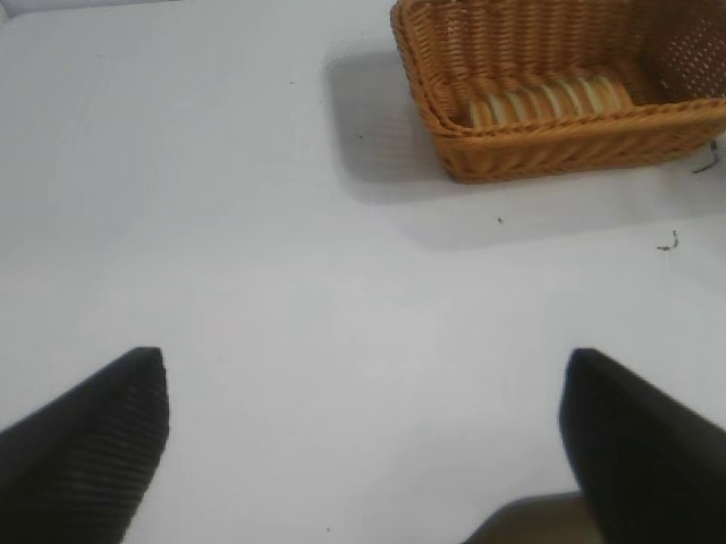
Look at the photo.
Give me the depth of the surface at (x=131, y=86). Report lengths in inches. 20.6 inches
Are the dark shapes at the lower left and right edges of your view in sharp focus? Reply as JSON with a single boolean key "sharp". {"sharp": false}
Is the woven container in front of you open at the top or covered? It is open at the top.
Is the basket near (x=567, y=141) out past 8 inches from the camera? Answer yes or no. Yes
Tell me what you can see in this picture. A brown wicker basket sits at the upper right of a white surface with a few small dark marks or bits on it, while blurry dark gripper fingers show at the lower left and right edges.
Depth to the surface at (x=680, y=481), please. Report lengths in inches. 3.3 inches
